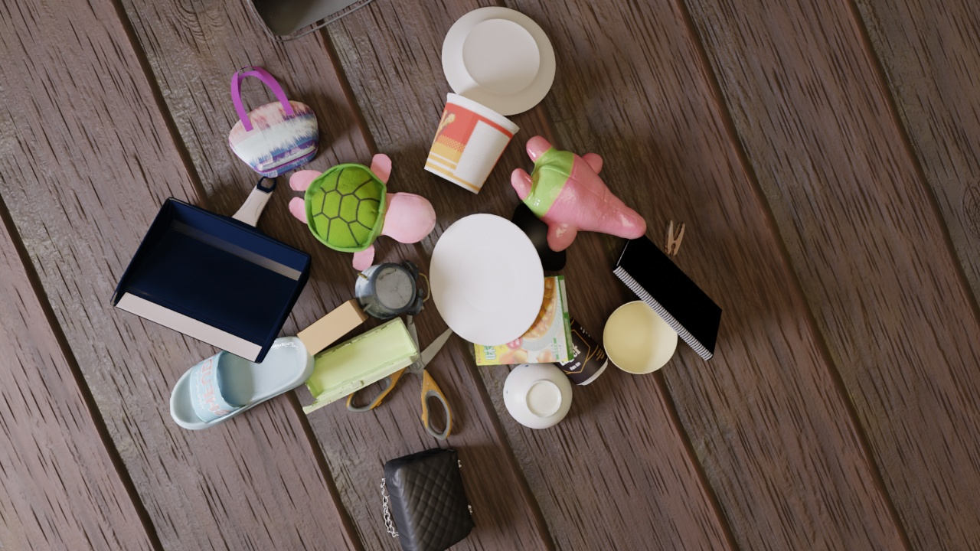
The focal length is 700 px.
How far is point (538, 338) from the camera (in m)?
1.099
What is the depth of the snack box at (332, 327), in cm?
108.1
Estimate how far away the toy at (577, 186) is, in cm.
113.0
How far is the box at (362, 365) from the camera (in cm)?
109.6
